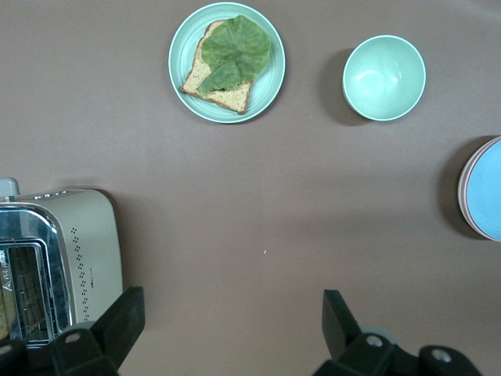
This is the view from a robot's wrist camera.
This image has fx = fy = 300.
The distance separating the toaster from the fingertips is 34.1 cm.
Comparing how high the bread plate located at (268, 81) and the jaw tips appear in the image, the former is higher.
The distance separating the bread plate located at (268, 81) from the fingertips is 44.6 cm.
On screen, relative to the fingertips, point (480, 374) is lower.
